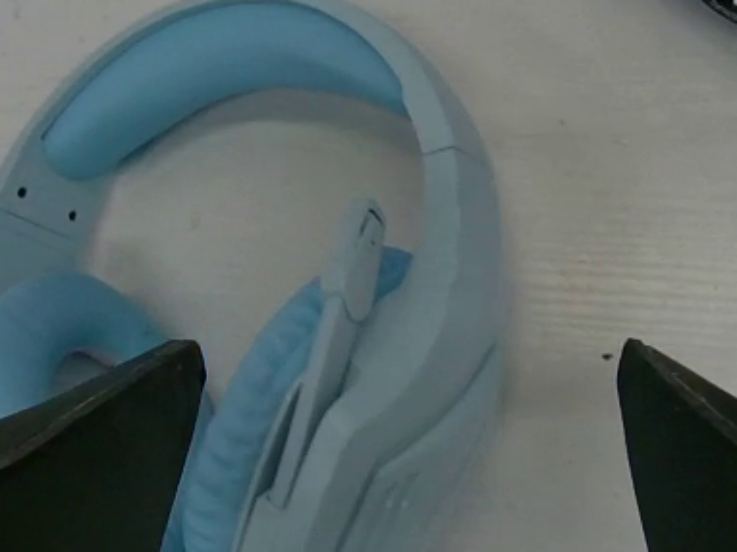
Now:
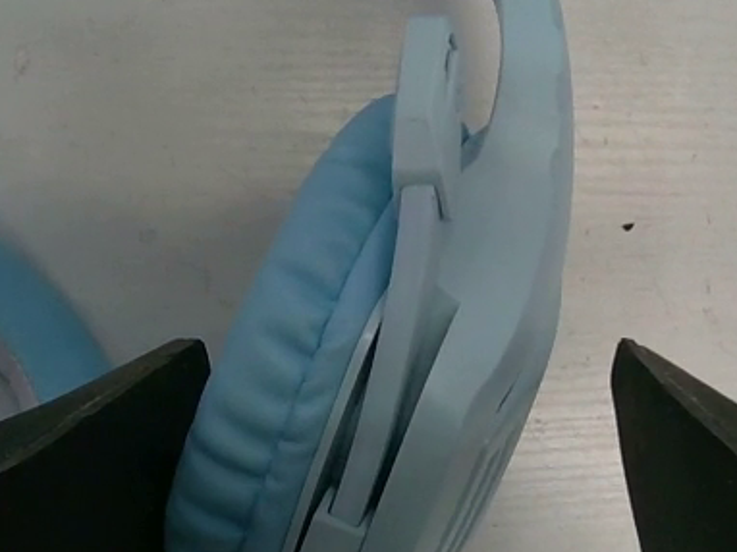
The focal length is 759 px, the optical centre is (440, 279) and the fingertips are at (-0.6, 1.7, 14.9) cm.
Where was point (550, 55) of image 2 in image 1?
[454, 223]
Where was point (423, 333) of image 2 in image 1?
[336, 388]
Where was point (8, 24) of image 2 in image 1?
[193, 197]
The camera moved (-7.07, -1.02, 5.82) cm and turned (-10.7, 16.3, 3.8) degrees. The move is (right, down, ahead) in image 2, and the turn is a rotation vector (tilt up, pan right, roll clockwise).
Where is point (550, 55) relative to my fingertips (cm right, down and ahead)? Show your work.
Match in image 1: (454, 223)
Lens distortion: small
With the camera's turn undone = (454, 223) rotated by (10.7, -16.3, -3.8) degrees = (220, 78)
Parallax in x = 220 − 550 = -330 px
Pixels from centre = 220 − 440 = -220 px
Depth = (focal length × move right − pixels from centre × move ahead) ÷ parallax = (759 × (-7.07) − (-220) × 5.82) ÷ (-330) = (-5366.13 − (-1280.4)) ÷ (-330) = -4085.73 ÷ (-330) = 12.4 cm
Right of the camera = (x − centre x) × depth ÷ focal length = (550 − 440) × 12.4 ÷ 759 = 1.8 cm
Down from the camera = (y − centre y) × depth ÷ focal length = (55 − 279) × 12.4 ÷ 759 = -3.7 cm
From the fingertips = (right, down, depth) − fingertips = (1.8, -3.7, 12.4) − (-0.6, 1.7, 14.9) = (2.4, -5.4, -2.5) cm
Between the fingers? no
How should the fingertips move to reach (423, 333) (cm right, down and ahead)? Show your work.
Match in image 1: (336, 388)
Lens distortion: small
With the camera's turn undone = (336, 388) rotated by (10.7, -16.3, -3.8) degrees = (106, 262)
Parallax in x = 106 − 423 = -317 px
Pixels from centre = 106 − 440 = -334 px
Depth = (focal length × move right − pixels from centre × move ahead) ÷ parallax = (759 × (-7.07) − (-334) × 5.82) ÷ (-317) = (-5366.13 − (-1943.88)) ÷ (-317) = -3422.25 ÷ (-317) = 10.8 cm
Right of the camera = (x − centre x) × depth ÷ focal length = (423 − 440) × 10.8 ÷ 759 = -0.2 cm
Down from the camera = (y − centre y) × depth ÷ focal length = (333 − 279) × 10.8 ÷ 759 = 0.8 cm
From the fingertips = (right, down, depth) − fingertips = (-0.2, 0.8, 10.8) − (-0.6, 1.7, 14.9) = (0.4, -0.9, -4.1) cm
Between the fingers? no
